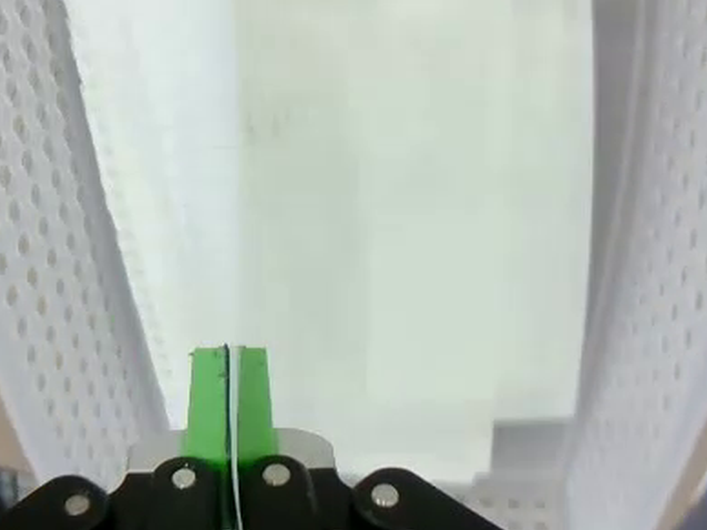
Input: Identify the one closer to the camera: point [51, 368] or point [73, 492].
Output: Point [73, 492].
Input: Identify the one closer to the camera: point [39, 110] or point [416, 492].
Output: Point [416, 492].
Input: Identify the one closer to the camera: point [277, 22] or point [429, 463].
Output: Point [277, 22].
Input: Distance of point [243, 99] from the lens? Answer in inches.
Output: 7.9 inches.
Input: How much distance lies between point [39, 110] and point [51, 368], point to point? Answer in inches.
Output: 3.5 inches.
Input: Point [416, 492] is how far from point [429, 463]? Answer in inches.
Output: 7.1 inches.
